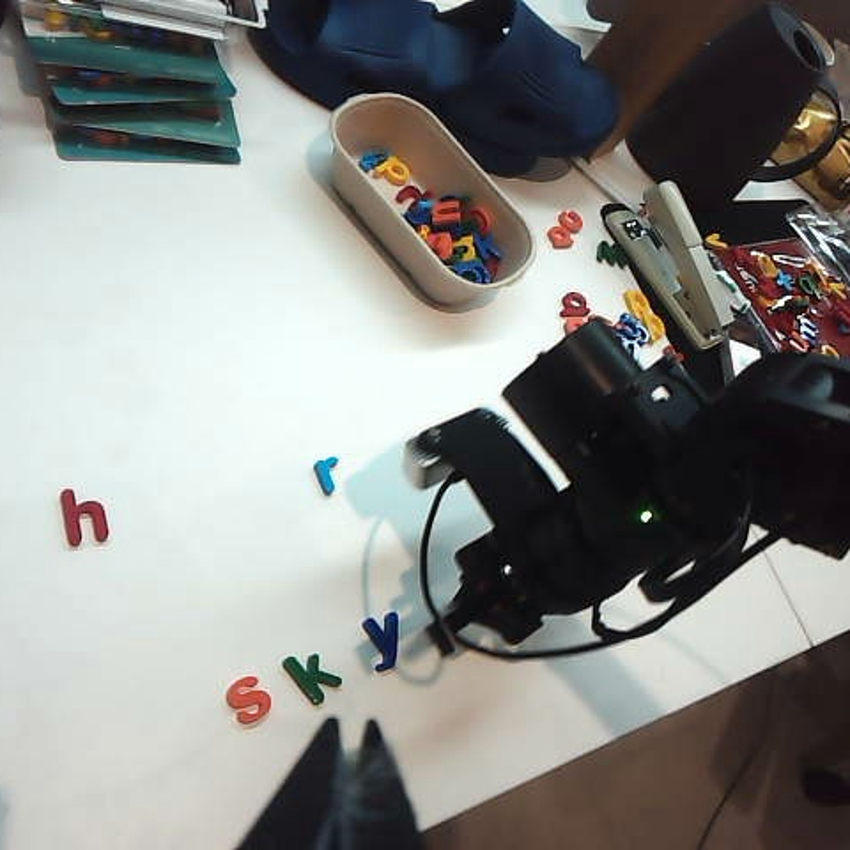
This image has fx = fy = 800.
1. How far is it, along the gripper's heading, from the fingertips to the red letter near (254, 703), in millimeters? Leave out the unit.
245
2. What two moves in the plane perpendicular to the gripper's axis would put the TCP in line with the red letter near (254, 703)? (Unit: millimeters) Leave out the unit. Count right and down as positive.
[-88, 265]
